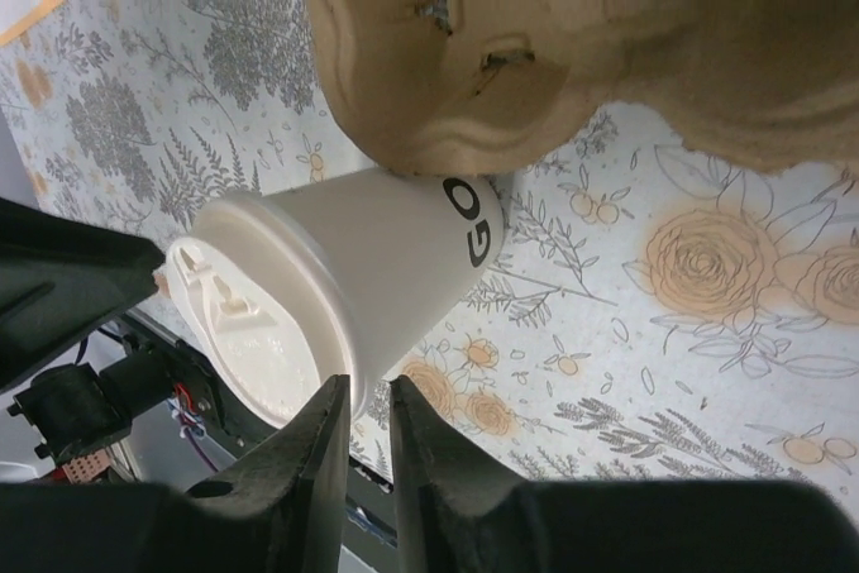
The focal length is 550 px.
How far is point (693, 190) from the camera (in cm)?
18.3
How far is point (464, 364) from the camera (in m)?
0.296
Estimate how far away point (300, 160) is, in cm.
31.2
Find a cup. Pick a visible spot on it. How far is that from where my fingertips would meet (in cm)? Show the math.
Where the fingertips would meet: pixel (369, 377), depth ≈ 14.9 cm
Cup: pixel (320, 271), depth ≈ 15.4 cm
Forward = object depth − fingertip depth = 15.4 − 14.9 = 0.5 cm
Right of the fingertips ≈ -1.4 cm
Down from the fingertips ≈ -2.9 cm
Distance = √(forward² + right² + down²) = √(0.5² + (-1.4)² + (-2.9)²) = 3.3 cm
